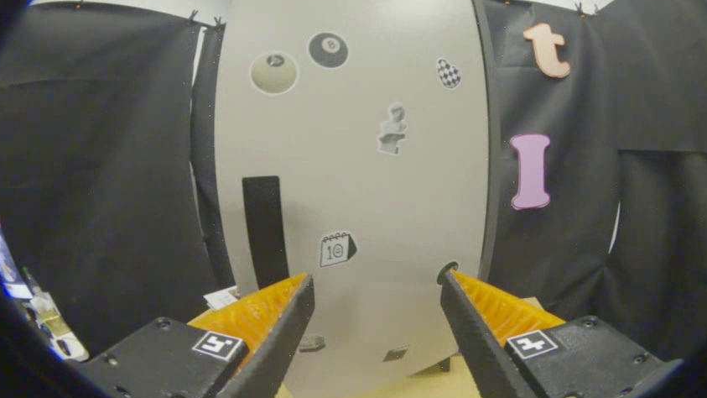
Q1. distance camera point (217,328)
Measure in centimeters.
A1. 9 centimeters, roughly.

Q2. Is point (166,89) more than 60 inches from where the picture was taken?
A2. no

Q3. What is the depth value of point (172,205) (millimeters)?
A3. Point (172,205) sits about 959 millimeters away.

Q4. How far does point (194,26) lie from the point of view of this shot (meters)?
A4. About 0.88 meters from the camera.

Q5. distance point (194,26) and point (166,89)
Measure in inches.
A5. Straight line: 17 inches.

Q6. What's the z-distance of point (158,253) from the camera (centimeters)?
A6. That's 89 centimeters.

